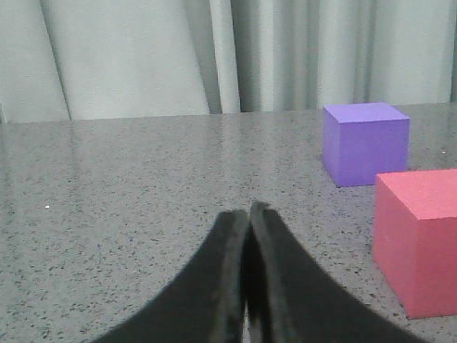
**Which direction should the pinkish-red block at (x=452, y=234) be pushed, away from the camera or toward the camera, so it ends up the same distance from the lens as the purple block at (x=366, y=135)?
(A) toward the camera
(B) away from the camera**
B

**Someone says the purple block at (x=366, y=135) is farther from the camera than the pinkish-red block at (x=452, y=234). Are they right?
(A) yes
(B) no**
A

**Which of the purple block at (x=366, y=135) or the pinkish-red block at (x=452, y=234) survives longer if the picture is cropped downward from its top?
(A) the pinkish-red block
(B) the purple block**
A

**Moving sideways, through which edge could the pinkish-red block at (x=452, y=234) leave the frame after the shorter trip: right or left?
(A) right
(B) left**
A

